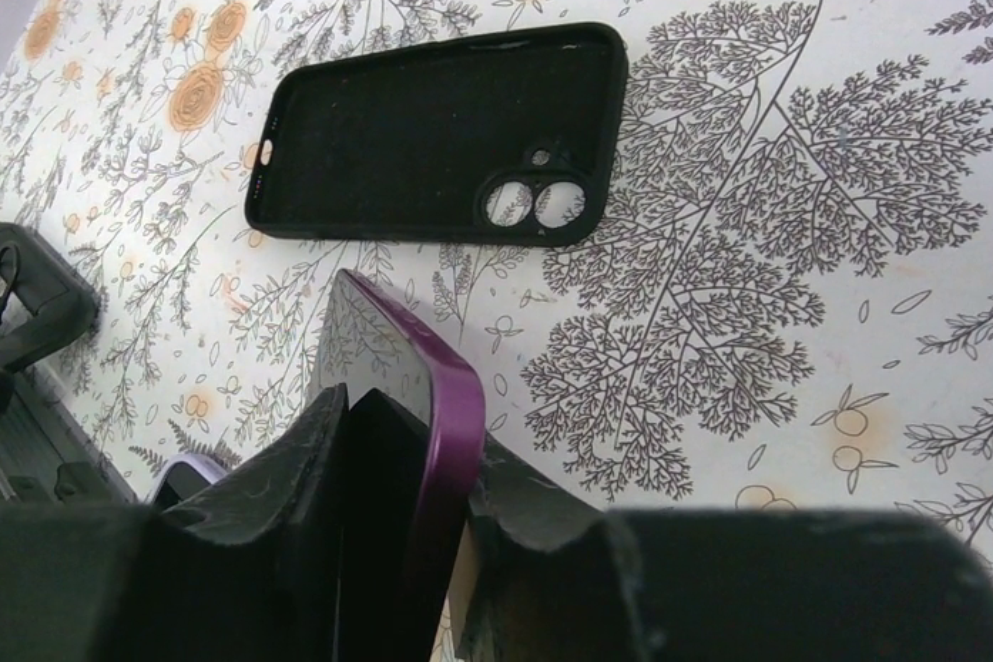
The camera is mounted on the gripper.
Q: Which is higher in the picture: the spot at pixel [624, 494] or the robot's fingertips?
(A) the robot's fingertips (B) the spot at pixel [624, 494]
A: (A) the robot's fingertips
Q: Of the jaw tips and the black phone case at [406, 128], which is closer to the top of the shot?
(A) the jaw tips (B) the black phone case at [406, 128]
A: (B) the black phone case at [406, 128]
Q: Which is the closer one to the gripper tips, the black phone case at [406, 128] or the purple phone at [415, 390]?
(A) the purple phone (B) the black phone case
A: (A) the purple phone
